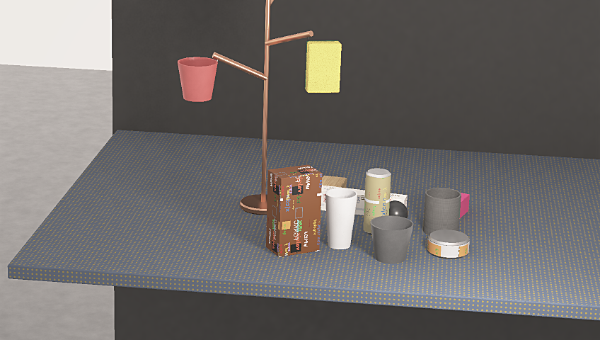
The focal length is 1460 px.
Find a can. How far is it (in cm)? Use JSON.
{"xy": [376, 195], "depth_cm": 305.5}
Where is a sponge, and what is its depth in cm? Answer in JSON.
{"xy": [322, 66], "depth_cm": 301.1}
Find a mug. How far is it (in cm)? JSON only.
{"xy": [441, 210], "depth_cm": 306.7}
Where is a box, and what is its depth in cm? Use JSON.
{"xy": [293, 210], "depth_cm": 293.3}
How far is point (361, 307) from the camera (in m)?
3.839
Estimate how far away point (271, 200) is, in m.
2.950
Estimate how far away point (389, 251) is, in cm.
292.2
